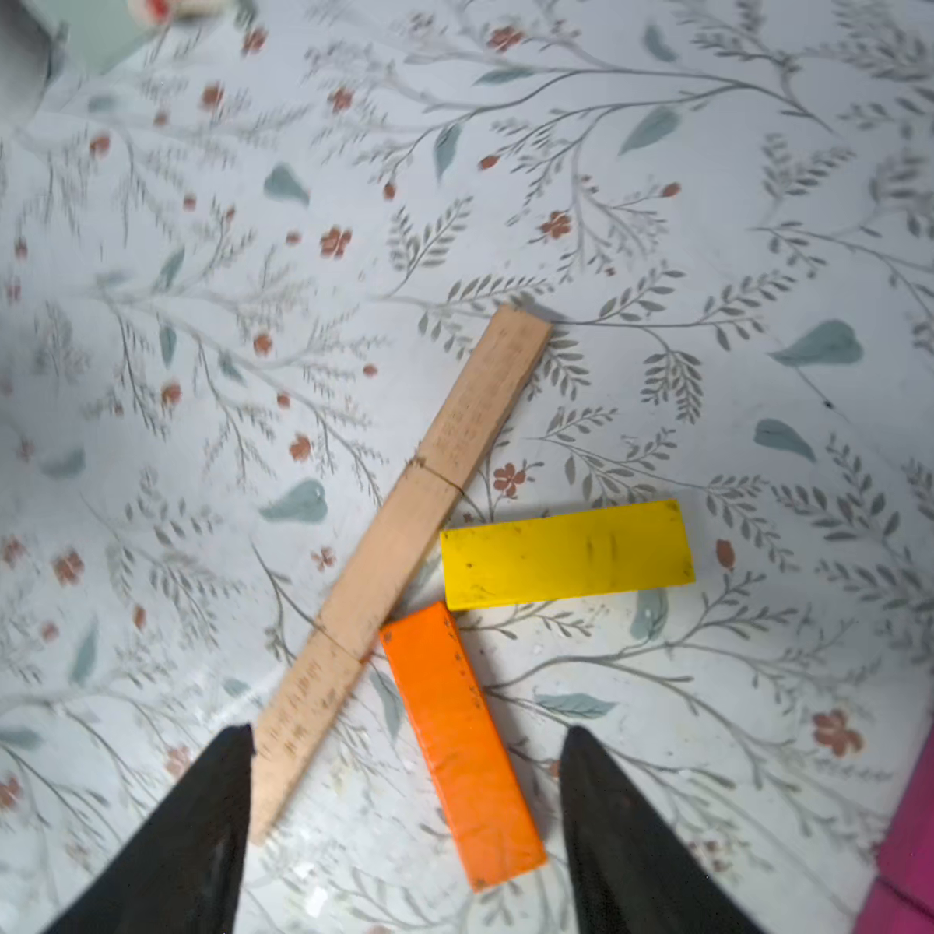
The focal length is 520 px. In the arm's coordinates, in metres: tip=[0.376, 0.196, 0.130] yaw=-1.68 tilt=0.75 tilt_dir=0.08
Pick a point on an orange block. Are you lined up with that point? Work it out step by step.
Orange block: pixel (458, 742)
Where the gripper would land if it went straight down: (463, 684)
Gap right in the image: about -0.003 m
Gap up in the image: about -0.019 m
Image right, in the arm's axes = (cos(yaw), sin(yaw)) = (cos(-1.68), sin(-1.68)) = (-0.109, -0.994)
Image up, in the arm's axes = (-sin(yaw), cos(yaw)) = (0.994, -0.109)
Move = gap right * image right + gap up * image up = -0.003 * (-0.109, -0.994) + (-0.019) * (0.994, -0.109) = (-0.019, 0.005) m
Goal = tip + move = (0.376, 0.196) + (-0.019, 0.005) = (0.357, 0.201) m
Distance to move = sqrt((-0.019)^2 + 0.005^2) = 0.01965 m
Lined up (within 0.02 m)? 0.01965 < 0.02, so yes
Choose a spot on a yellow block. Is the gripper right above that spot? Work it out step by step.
Yellow block: pixel (567, 553)
Where the gripper would land if it went straight down: (463, 684)
Gap right in the image: about 0.040 m
Gap up in the image: about 0.045 m
Image right, in the arm's axes = (cos(yaw), sin(yaw)) = (cos(-1.68), sin(-1.68)) = (-0.109, -0.994)
Image up, in the arm's axes = (-sin(yaw), cos(yaw)) = (0.994, -0.109)
Move = gap right * image right + gap up * image up = 0.040 * (-0.109, -0.994) + 0.045 * (0.994, -0.109) = (0.040, -0.045) m
Goal = tip + move = (0.376, 0.196) + (0.040, -0.045) = (0.416, 0.151) m
Distance to move = sqrt(0.040^2 + (-0.045)^2) = 0.060 m
Lined up (within 0.02 m)? 0.060 >= 0.02, so no
